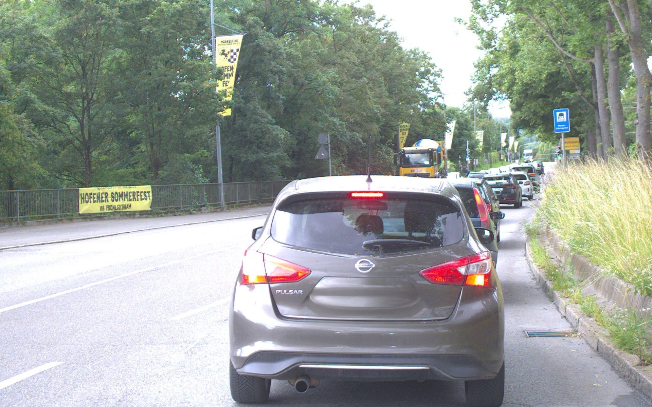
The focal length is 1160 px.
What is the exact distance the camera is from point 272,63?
55804 millimetres

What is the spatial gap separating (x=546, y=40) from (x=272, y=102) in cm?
1828

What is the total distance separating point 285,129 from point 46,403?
47919 millimetres

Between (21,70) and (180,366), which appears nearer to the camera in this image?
(180,366)

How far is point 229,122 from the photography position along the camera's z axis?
47497mm

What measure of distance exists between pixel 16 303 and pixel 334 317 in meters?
7.86

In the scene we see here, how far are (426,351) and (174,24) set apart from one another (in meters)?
42.3

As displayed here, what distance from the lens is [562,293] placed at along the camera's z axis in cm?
1384

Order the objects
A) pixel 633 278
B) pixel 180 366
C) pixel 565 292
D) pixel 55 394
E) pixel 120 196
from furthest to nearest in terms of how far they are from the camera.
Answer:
1. pixel 120 196
2. pixel 565 292
3. pixel 633 278
4. pixel 180 366
5. pixel 55 394

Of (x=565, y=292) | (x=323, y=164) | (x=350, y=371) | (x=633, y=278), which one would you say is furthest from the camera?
(x=323, y=164)

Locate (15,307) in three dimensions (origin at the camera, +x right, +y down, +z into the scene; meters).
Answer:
(-3.58, 1.25, 13.51)

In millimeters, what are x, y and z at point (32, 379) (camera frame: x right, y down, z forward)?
(-2204, 1351, 8798)

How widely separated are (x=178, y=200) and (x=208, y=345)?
3649cm

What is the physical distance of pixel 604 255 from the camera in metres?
14.3

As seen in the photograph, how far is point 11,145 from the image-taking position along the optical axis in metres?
39.0

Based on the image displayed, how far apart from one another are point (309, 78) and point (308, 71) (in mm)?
726

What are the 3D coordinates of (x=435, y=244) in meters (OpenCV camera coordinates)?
(0.67, 0.27, 6.99)

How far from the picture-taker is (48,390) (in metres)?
8.30

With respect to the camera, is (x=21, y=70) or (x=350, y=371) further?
(x=21, y=70)

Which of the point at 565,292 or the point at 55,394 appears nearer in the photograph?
the point at 55,394

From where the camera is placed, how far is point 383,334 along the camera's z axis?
22.8 feet

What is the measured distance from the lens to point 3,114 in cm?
3877

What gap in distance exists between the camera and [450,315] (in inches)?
276
